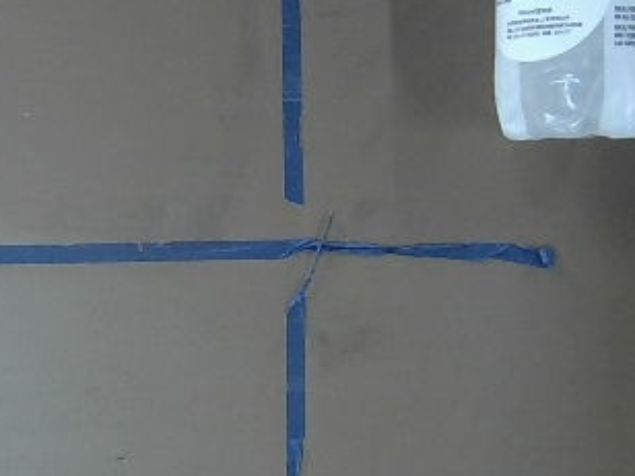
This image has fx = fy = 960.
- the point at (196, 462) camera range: 503 millimeters
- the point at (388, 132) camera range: 500 millimeters
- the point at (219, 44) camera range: 487 millimeters
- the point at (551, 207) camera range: 511 millimeters
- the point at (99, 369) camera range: 495 millimeters
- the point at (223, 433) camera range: 504 millimeters
